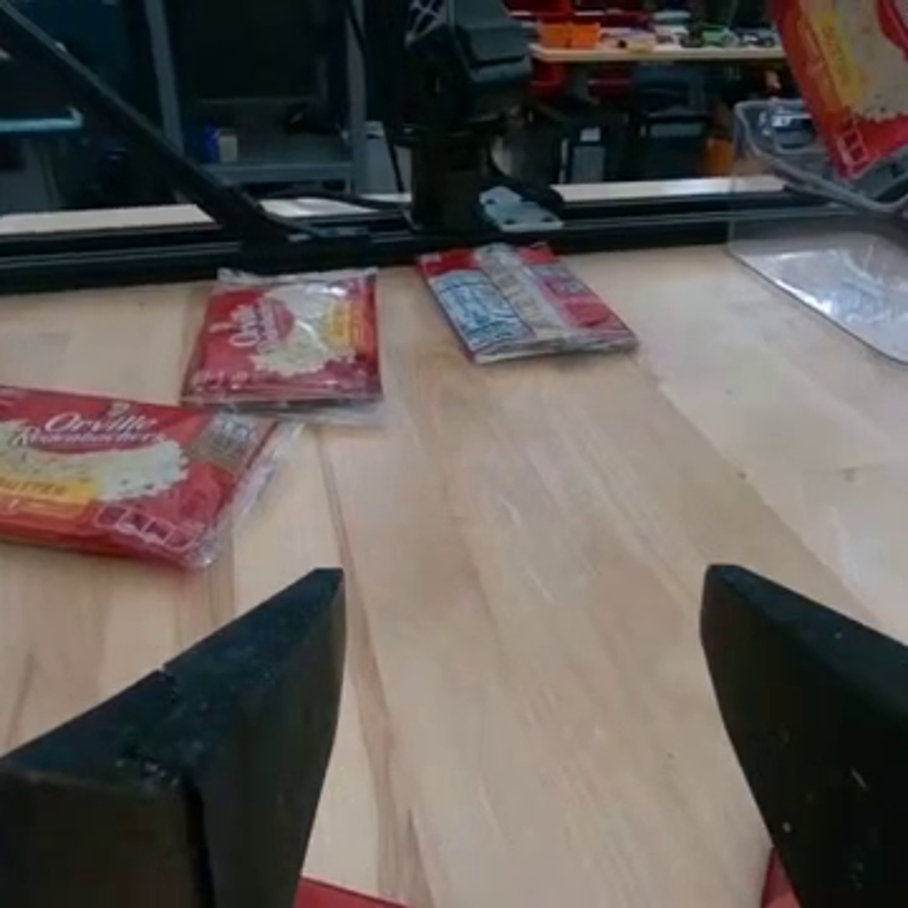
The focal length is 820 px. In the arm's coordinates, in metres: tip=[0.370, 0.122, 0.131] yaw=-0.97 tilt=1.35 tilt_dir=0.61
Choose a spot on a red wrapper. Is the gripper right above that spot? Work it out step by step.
Red wrapper: pixel (49, 467)
Where the gripper would land: below the picture
Offset right in the picture ≈ -0.186 m
Offset up in the picture ≈ 0.208 m
Picture right, in the arm's axes = (cos(yaw), sin(yaw)) = (cos(-0.97), sin(-0.97)) = (0.565, -0.825)
Picture up, in the arm's axes = (-sin(yaw), cos(yaw)) = (0.825, 0.565)
Move = offset right · picture right + offset up · picture up = -0.186 · (0.565, -0.825) + 0.208 · (0.825, 0.565) = (0.067, 0.271) m
New position = tip + move = (0.370, 0.122) + (0.067, 0.271) = (0.437, 0.393) m
Distance to move = √(0.067² + 0.271²) = 0.279 m
Lined up (within 0.02 m)? 0.279 ≥ 0.02, so no
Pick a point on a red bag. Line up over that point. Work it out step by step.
Red bag: pixel (283, 354)
Where the gripper would land: below the picture
Offset right in the picture ≈ -0.105 m
Offset up in the picture ≈ 0.323 m
Picture right, in the arm's axes = (cos(yaw), sin(yaw)) = (cos(-0.97), sin(-0.97)) = (0.565, -0.825)
Picture up, in the arm's axes = (-sin(yaw), cos(yaw)) = (0.825, 0.565)
Move = offset right · picture right + offset up · picture up = -0.105 · (0.565, -0.825) + 0.323 · (0.825, 0.565) = (0.207, 0.269) m
New position = tip + move = (0.370, 0.122) + (0.207, 0.269) = (0.577, 0.391) m
Distance to move = √(0.207² + 0.269²) = 0.339 m
Lined up to begin with (within 0.02 m)? 0.339 ≥ 0.02, so no
